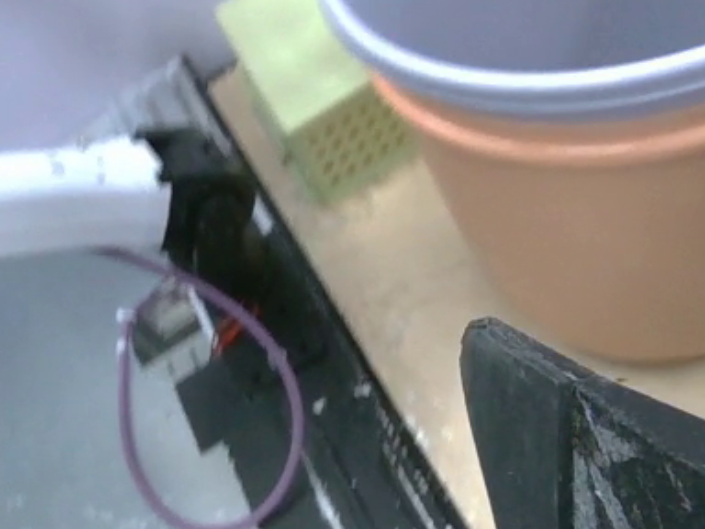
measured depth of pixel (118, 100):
0.811 m
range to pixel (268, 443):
0.546 m
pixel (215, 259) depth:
0.544 m
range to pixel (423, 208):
0.613 m
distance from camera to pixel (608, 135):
0.300 m
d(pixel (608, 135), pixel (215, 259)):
0.309 m
